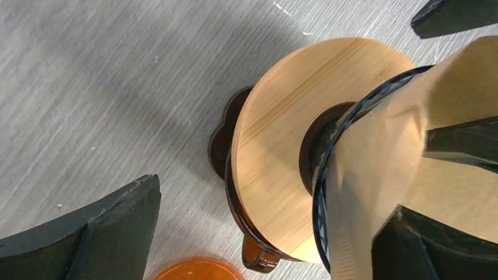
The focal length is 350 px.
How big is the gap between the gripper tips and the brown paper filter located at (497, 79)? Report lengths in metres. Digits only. 0.095
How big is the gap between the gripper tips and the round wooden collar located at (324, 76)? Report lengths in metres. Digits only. 0.065
